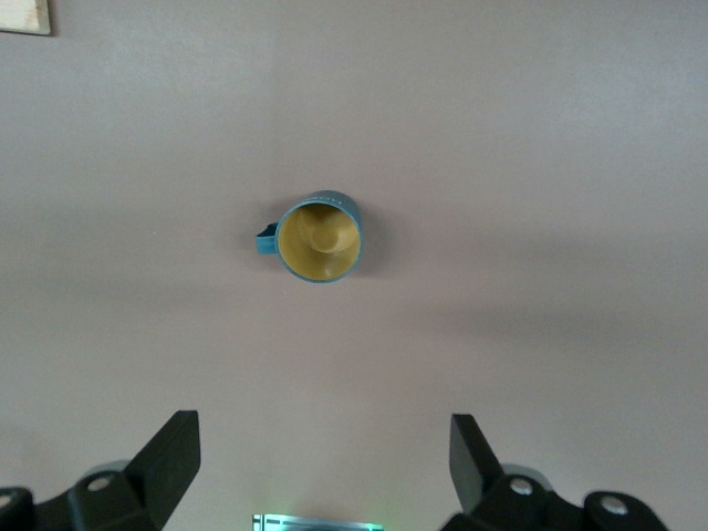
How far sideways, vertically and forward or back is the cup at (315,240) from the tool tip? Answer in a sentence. The arm brings its fingertips to the cup at (315,240) by translating the gripper 1.3 inches left, 2.0 inches up and 13.6 inches forward.
